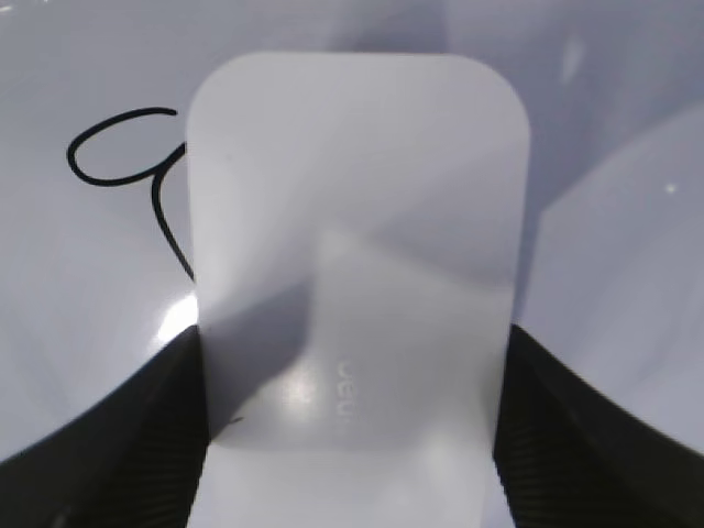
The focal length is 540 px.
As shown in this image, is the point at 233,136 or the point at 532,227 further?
the point at 532,227

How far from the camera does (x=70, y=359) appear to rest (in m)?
0.186

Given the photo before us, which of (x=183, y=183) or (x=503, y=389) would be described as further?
(x=183, y=183)

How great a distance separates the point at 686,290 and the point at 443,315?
115mm

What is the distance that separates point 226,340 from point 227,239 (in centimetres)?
2.1

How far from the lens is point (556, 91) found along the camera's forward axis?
14.9cm

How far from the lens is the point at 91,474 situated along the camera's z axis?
68 mm

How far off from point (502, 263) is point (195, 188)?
5.8cm

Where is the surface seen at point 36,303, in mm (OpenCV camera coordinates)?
(-103, 19, 177)

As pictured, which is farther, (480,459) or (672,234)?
(672,234)

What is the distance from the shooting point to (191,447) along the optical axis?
10.2 cm

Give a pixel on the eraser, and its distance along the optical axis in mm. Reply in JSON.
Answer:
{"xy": [352, 241], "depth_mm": 99}

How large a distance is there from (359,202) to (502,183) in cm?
2.6

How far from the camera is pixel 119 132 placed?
15.3 centimetres

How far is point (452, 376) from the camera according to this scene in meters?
0.107

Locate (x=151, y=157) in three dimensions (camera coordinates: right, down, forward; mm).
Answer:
(-58, -25, 155)

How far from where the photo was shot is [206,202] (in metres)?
0.098

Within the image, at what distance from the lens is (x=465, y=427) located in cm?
11.1
